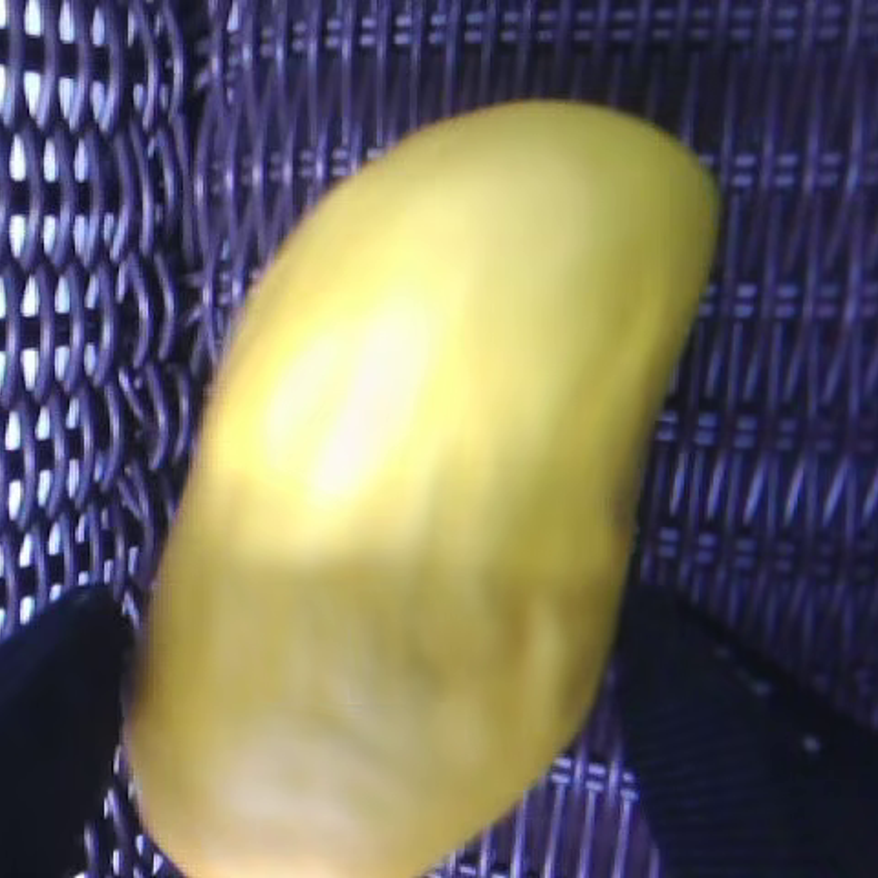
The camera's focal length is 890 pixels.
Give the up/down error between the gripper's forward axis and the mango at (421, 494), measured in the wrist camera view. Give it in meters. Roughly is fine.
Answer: 0.03 meters up
